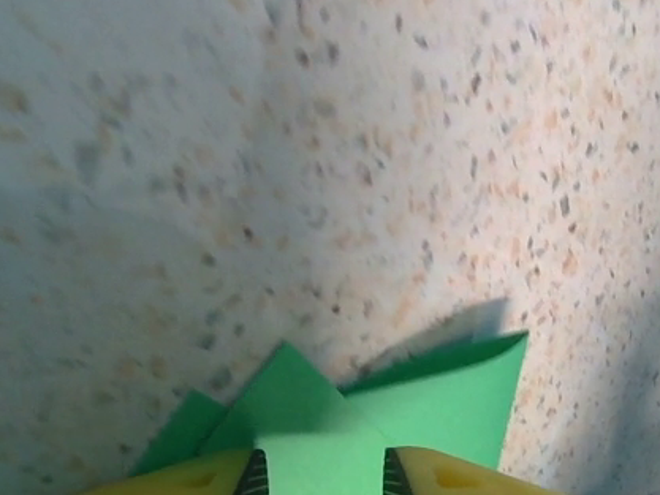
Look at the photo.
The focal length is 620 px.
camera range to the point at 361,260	95 millimeters
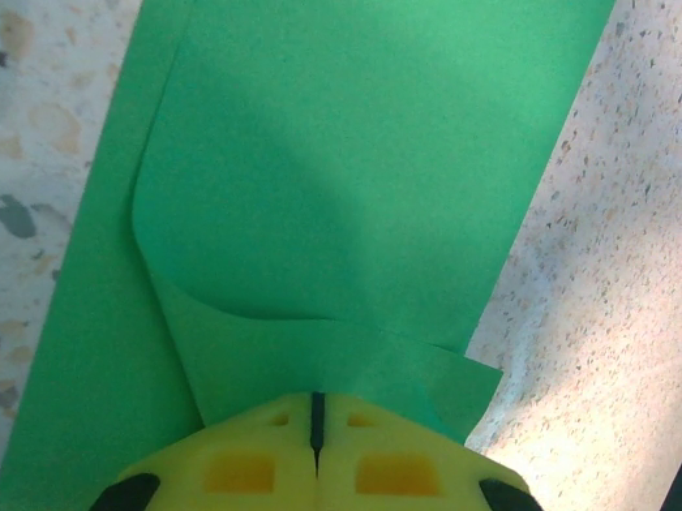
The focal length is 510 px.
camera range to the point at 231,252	72 millimeters
